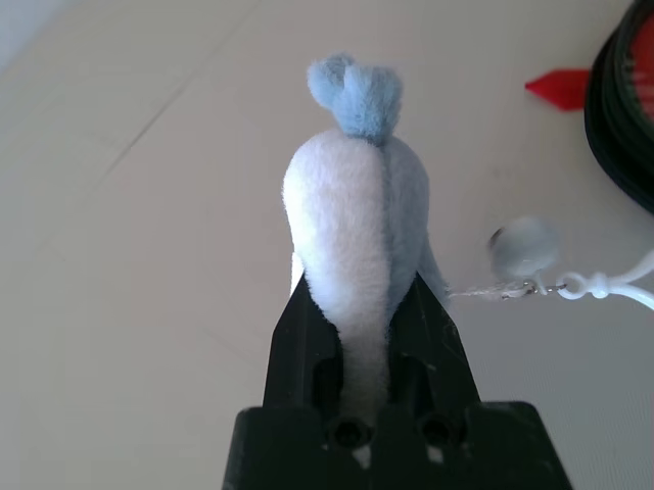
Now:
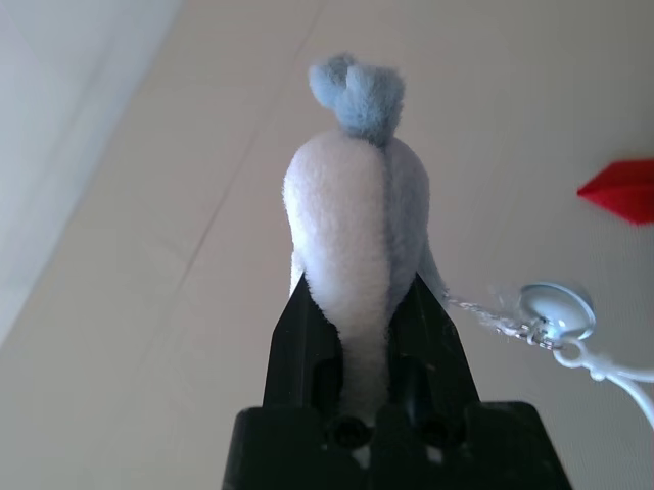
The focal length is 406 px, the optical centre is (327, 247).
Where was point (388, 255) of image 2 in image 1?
moved
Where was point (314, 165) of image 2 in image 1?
moved
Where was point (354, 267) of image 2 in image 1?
moved
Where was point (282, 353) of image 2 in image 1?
on the gripper
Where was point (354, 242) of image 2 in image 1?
moved
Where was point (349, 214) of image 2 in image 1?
moved
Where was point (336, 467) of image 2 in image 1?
on the gripper
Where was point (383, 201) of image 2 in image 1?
moved
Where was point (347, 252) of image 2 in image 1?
moved
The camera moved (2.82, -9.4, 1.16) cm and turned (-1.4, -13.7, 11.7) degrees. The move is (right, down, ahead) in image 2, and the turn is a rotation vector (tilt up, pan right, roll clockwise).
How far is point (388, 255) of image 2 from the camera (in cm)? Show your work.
In image 1: it moved, so can't triangulate
Depth by eye ≈ 9.1 cm
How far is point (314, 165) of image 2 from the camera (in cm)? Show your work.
In image 1: it moved, so can't triangulate
Depth by eye ≈ 9.3 cm
